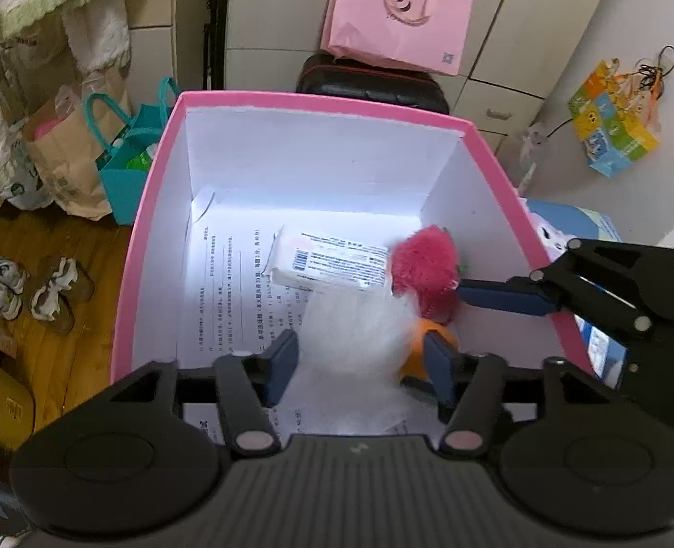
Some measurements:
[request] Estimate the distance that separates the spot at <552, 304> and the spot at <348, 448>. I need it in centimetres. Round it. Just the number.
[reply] 13
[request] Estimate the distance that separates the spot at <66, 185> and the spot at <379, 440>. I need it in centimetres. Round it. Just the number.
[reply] 96
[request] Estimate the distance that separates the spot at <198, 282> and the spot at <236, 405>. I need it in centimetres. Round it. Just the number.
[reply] 18
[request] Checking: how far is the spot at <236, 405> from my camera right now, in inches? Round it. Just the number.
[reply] 3
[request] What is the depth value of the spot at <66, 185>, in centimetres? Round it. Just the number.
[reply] 69
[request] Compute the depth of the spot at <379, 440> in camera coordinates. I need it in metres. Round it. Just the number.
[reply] 0.06
